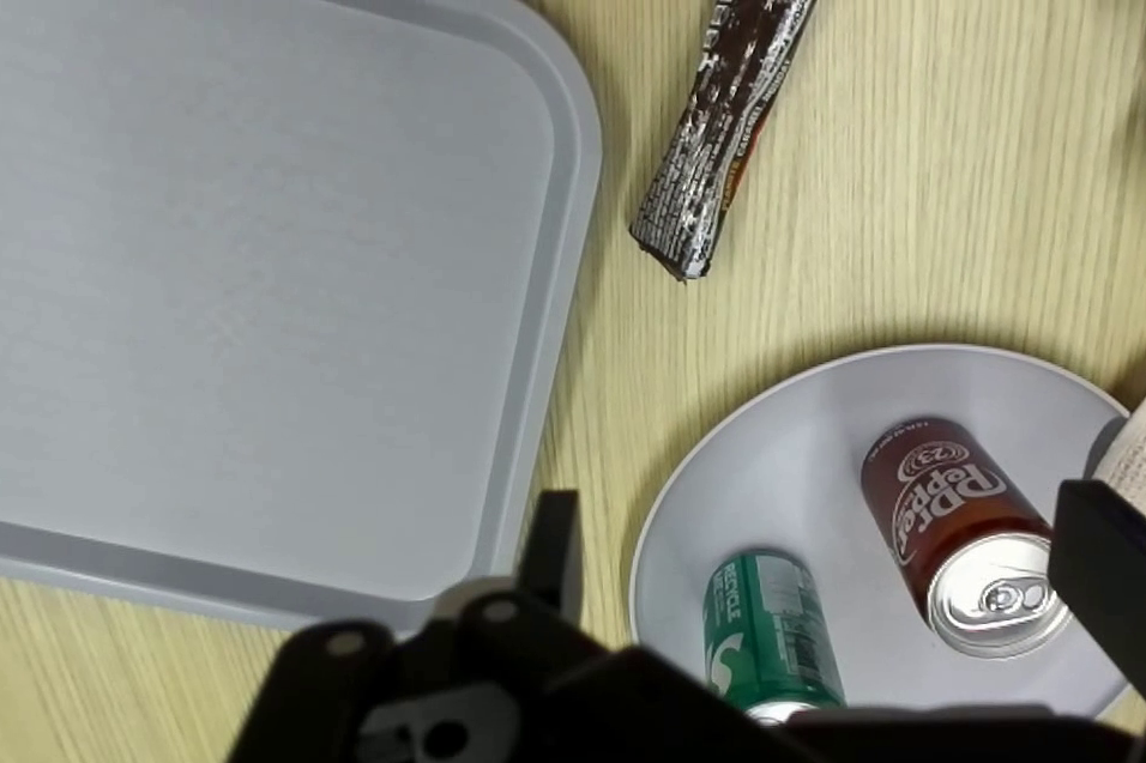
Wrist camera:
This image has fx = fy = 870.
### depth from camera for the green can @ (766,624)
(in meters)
Maybe 0.371 meters.

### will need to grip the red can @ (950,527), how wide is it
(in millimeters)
Best guess: 52 millimeters.

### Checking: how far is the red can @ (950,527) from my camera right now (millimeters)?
The camera is 315 millimeters from the red can @ (950,527).

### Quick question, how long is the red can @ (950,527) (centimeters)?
10.9 centimeters, roughly.

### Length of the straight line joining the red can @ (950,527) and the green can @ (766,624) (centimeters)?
Just about 9.4 centimeters.

